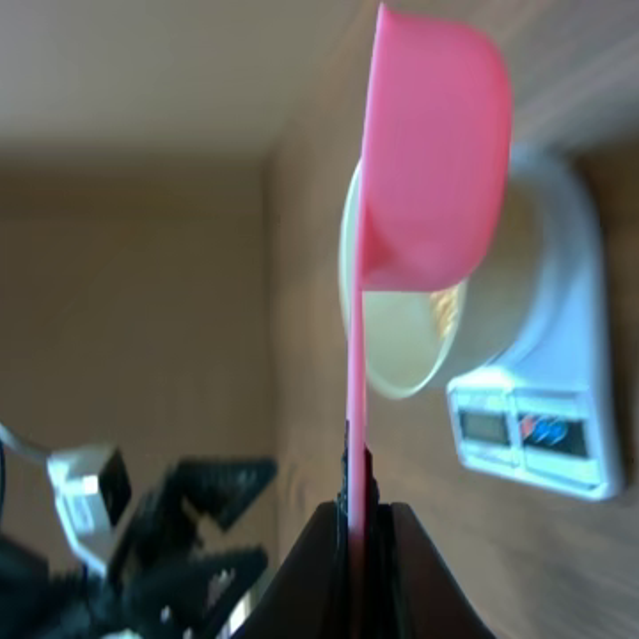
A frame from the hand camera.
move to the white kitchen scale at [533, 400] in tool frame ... 10.3 centimetres to the right; 12.6 centimetres down; 23.7 centimetres forward
